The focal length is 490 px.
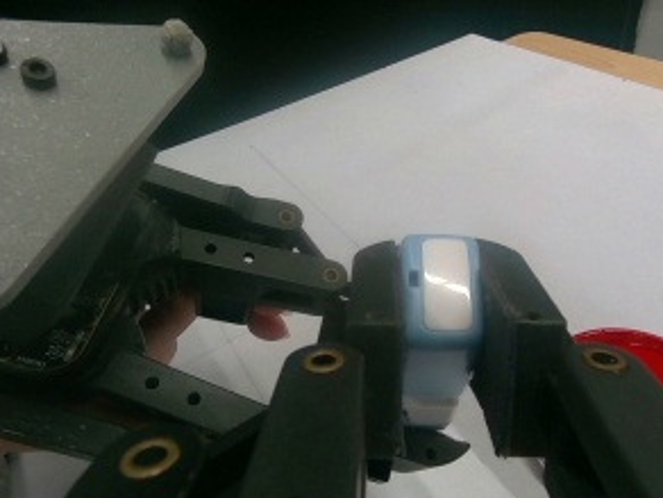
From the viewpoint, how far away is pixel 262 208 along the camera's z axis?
0.132 meters

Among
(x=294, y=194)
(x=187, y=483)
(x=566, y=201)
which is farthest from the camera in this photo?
(x=294, y=194)

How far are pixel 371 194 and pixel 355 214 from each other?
0.024 m

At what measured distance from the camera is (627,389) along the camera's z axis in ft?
0.234

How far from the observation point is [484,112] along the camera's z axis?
0.402 meters

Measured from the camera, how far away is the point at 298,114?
18.09 inches

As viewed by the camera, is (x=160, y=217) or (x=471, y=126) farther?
(x=471, y=126)

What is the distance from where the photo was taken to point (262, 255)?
0.401ft

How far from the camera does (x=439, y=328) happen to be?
0.101 m

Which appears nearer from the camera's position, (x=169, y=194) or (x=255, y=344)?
(x=169, y=194)

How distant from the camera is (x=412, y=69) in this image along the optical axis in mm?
494

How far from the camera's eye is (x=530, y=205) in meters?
0.300

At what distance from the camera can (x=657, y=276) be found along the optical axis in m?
0.237

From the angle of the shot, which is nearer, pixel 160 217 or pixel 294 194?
pixel 160 217

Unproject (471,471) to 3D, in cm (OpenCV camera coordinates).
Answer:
(5.4, 8.7, 18.5)

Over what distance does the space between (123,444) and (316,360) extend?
0.031 metres

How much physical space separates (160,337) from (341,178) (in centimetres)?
21.7

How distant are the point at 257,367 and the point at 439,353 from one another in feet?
0.532

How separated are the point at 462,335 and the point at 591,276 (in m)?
0.183

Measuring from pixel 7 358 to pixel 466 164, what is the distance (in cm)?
31.1

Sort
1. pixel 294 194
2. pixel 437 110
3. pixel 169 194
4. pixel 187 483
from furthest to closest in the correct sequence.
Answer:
1. pixel 437 110
2. pixel 294 194
3. pixel 169 194
4. pixel 187 483

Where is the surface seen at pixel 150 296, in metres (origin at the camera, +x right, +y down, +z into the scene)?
(-0.041, 0.011, 0.118)

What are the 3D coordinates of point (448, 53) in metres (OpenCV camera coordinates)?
(0.123, -0.205, 0.509)
